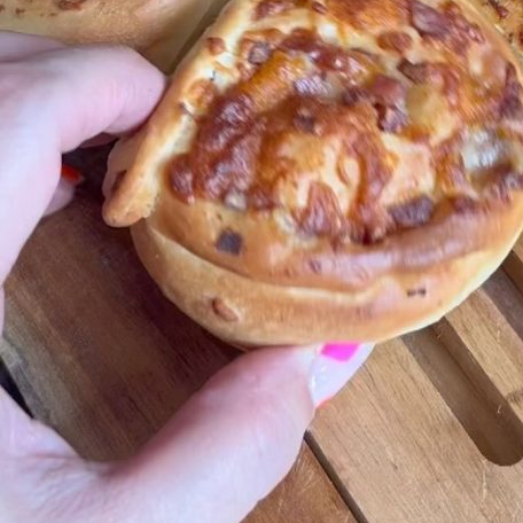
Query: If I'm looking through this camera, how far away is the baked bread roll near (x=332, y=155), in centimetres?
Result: 32.7
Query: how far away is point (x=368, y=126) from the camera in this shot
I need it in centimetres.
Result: 33.1
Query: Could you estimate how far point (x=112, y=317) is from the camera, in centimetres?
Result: 35.7
